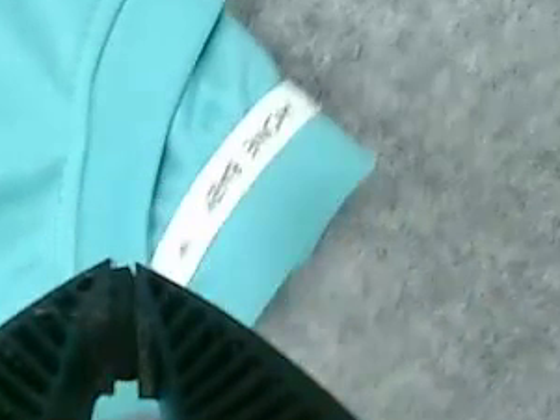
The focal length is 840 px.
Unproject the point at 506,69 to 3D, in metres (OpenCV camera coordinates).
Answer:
(0.054, -0.034, 0.215)

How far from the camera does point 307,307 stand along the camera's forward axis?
22.4cm

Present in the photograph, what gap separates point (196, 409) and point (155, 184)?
10.4cm

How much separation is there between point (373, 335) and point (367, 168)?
0.161 ft

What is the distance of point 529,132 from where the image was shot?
0.223m

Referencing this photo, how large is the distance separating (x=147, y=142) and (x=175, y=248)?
0.026 meters

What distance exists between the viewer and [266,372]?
10.8 cm

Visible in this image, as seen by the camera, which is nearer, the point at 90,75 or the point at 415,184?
the point at 90,75

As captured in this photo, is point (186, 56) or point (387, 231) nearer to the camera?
point (186, 56)

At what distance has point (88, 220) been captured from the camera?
201 mm

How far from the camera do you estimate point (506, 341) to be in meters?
0.244

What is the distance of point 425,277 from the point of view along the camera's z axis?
0.755 feet

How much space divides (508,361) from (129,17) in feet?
0.463

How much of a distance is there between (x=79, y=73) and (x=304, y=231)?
2.57 inches

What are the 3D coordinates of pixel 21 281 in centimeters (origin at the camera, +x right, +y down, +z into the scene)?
(-6.4, 1.8, 20.3)

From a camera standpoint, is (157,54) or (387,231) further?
(387,231)

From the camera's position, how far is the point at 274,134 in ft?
0.648

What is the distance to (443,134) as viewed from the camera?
217mm

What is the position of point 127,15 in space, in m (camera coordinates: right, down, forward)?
(-0.034, -0.044, 0.187)

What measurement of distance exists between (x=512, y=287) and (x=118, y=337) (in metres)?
0.142

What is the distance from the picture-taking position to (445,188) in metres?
0.222
